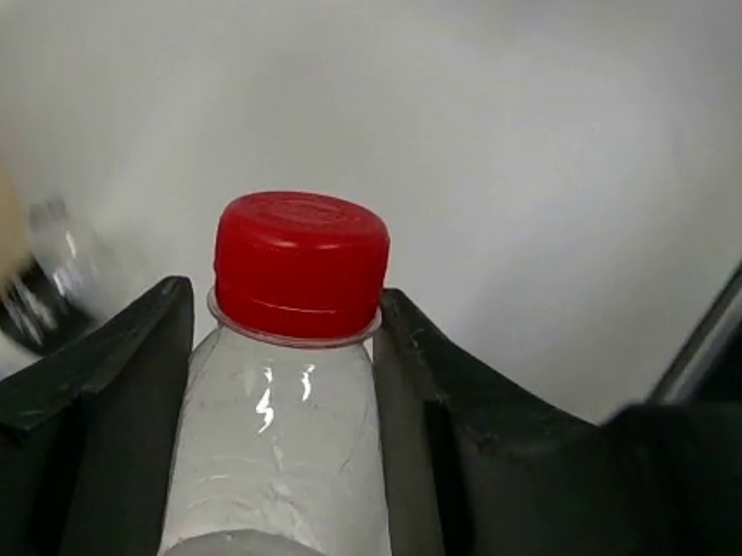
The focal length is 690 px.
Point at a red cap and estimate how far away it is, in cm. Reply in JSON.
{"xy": [302, 258], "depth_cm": 12.7}
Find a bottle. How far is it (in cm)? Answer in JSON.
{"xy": [276, 513], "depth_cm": 13.1}
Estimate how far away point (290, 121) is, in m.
0.536
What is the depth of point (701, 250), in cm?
47.7
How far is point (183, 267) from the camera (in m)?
0.488
